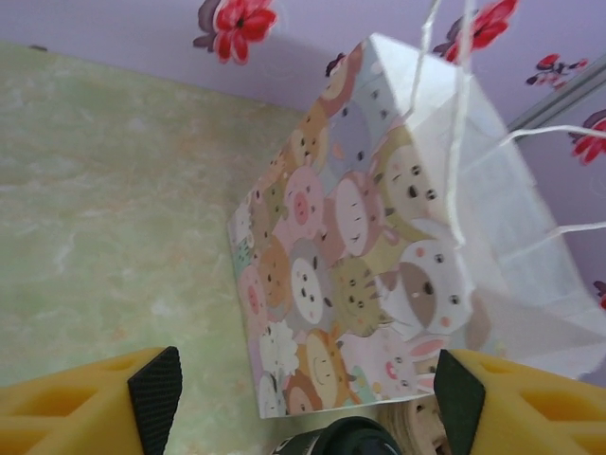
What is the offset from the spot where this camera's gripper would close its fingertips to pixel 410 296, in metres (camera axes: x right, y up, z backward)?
(0.057, -0.007, -0.104)

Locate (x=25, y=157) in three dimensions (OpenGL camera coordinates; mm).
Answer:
(-271, 68, -359)

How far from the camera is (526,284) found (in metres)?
0.270

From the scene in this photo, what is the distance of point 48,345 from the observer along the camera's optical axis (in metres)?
0.302

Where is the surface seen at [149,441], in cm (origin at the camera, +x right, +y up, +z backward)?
(-3.2, -4.5, -7.8)

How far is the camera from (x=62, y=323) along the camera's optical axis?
12.34 inches

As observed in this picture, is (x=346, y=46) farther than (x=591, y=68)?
No

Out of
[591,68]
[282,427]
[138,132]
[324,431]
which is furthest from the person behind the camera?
[591,68]

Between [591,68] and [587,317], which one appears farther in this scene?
[591,68]

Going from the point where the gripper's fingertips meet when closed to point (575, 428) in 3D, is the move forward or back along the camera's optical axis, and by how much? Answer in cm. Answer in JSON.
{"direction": "back", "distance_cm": 3.9}

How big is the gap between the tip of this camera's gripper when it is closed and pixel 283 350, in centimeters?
23.6

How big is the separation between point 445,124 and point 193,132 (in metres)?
0.309

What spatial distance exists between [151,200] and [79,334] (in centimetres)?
15.2

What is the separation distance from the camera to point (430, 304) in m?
0.189

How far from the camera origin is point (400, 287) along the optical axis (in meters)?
0.206

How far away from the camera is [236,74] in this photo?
50.6cm

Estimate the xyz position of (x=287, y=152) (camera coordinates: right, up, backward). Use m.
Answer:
(-0.013, 0.063, -0.312)

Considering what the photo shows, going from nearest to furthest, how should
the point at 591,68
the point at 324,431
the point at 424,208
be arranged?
the point at 424,208 < the point at 324,431 < the point at 591,68

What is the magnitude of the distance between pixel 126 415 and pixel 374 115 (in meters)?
0.200

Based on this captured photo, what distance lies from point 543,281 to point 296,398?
20.6cm

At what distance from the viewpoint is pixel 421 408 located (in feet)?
1.308

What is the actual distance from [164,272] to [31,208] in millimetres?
132

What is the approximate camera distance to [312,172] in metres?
0.276

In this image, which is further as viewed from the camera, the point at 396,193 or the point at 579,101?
the point at 579,101

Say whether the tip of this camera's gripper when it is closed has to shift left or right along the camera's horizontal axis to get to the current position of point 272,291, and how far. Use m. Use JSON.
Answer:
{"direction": "left", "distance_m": 0.029}

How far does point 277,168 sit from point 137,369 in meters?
0.262

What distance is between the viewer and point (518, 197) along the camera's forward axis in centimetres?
27.1
